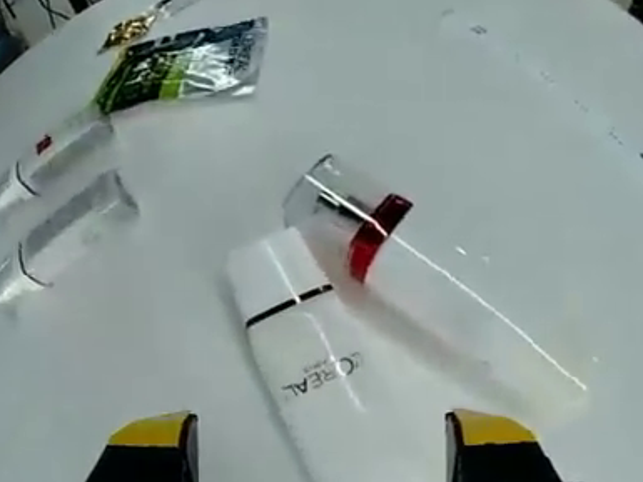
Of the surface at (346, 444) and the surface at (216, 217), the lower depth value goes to the surface at (346, 444).
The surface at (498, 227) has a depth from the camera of 185 mm.
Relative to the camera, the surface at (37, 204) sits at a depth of 206 mm.
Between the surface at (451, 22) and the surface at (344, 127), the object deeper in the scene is the surface at (451, 22).
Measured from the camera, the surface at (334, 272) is 176 mm away.
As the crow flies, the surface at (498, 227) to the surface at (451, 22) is 236 mm.
